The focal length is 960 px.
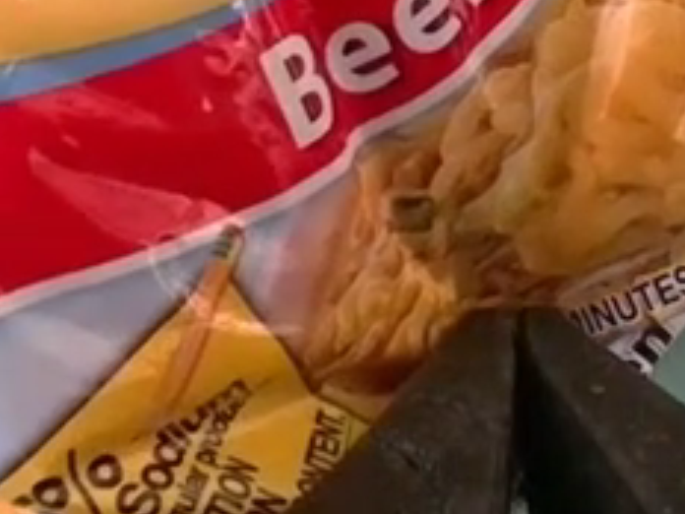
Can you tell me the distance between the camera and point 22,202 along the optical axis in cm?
8.7

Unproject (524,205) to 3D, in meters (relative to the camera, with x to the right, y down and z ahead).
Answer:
(0.019, -0.005, 0.098)

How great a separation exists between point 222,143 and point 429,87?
0.072 feet

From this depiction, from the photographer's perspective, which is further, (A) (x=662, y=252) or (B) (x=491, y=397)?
(A) (x=662, y=252)

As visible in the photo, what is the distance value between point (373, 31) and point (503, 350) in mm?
34

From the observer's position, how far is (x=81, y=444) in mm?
90

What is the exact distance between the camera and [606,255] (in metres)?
0.101

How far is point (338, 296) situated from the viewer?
0.310ft

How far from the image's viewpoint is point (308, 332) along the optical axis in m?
0.094

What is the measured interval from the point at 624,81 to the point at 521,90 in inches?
0.43

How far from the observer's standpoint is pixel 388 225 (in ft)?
0.319

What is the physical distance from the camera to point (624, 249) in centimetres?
10.1

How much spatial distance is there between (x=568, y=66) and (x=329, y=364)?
0.039 meters

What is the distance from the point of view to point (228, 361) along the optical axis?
9.1 cm

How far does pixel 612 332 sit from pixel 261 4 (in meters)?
0.051

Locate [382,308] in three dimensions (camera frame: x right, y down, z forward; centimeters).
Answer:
(0.4, 0.5, 9.7)

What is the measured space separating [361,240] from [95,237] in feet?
0.082

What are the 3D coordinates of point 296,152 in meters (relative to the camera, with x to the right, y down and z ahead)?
(-0.004, -0.010, 0.092)

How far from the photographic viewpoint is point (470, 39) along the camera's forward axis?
0.097m
